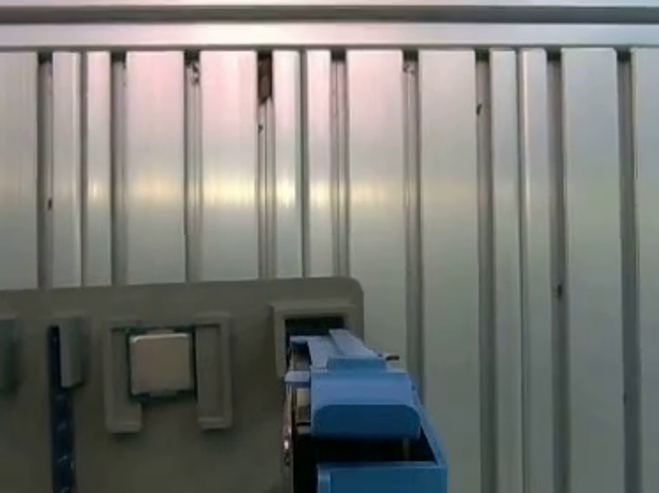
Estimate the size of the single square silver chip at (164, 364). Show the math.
Real size ≈ 3.2 cm
Endpoints: (129, 364), (193, 364)
Apparent size = 193 − 129 = 64 px
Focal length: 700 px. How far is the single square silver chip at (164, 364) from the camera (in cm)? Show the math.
Depth = focal length × real size / apparent size = 700 × 3.2 / 64 = 35.0 cm
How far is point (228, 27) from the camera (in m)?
0.38
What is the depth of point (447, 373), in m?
0.38
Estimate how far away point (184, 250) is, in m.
0.38
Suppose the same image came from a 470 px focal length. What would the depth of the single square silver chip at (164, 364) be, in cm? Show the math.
Depth = focal length × real size / apparent size = 470 × 3.2 / 64 = 23.5 cm
